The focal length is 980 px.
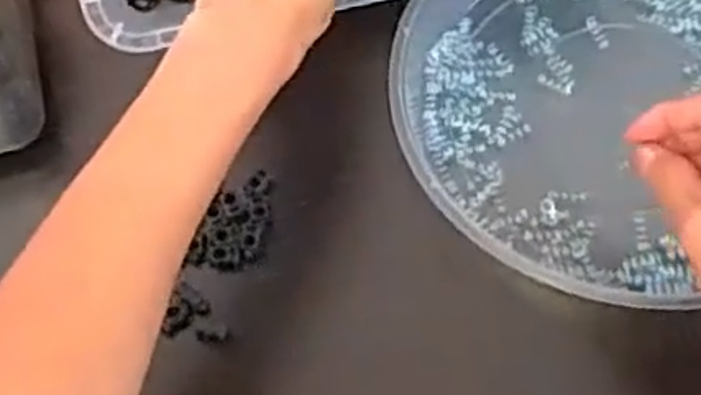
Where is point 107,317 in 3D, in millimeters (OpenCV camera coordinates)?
(-81, 40, 338)

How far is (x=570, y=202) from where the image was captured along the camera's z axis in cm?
47.5

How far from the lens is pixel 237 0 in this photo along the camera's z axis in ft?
1.328

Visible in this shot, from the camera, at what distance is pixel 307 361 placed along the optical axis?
54.4 cm

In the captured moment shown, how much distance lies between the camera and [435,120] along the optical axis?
1.648 ft

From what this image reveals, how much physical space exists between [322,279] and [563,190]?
144mm

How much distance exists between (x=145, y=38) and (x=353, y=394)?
22.2cm

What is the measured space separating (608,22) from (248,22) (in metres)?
0.220

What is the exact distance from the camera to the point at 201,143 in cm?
37.8

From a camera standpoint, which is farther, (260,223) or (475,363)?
(475,363)

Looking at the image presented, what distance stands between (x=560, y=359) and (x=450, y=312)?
2.53 inches

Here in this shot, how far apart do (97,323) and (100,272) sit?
0.017 metres

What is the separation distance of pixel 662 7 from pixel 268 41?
24.0cm

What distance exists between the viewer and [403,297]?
1.791 ft

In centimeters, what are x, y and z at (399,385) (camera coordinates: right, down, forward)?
(2.8, 10.3, 54.6)

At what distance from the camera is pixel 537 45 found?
1.696 ft

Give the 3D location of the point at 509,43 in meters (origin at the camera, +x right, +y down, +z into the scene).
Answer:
(0.086, -0.083, 0.520)

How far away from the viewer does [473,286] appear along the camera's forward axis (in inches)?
21.34

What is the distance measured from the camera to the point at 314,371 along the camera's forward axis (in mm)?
544
